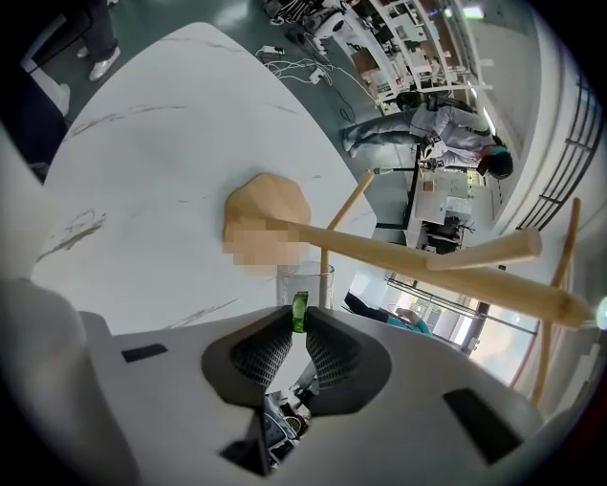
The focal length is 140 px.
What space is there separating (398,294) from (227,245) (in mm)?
4156

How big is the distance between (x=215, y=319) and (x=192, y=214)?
17.4cm

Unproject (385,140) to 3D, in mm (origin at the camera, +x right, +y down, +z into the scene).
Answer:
(816, -1008, 1126)

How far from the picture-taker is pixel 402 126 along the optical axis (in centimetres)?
91.8

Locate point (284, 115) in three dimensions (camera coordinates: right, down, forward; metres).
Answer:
(-0.033, -0.221, 0.199)

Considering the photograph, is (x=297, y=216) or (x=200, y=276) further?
(x=297, y=216)

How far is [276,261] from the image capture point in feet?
0.822

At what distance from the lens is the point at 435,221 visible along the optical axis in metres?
0.873

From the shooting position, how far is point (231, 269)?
0.212 meters

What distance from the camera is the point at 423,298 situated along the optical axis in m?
2.715

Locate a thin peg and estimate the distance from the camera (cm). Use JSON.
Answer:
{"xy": [323, 255], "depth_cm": 14.8}

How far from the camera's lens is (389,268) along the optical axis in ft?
0.323

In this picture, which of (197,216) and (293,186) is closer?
(197,216)

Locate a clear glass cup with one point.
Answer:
(306, 284)

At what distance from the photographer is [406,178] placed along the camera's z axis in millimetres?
2858

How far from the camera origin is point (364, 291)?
8.462ft

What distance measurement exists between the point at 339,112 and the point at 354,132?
0.317m

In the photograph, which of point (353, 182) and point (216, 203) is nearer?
point (216, 203)

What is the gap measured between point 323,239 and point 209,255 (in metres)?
0.162
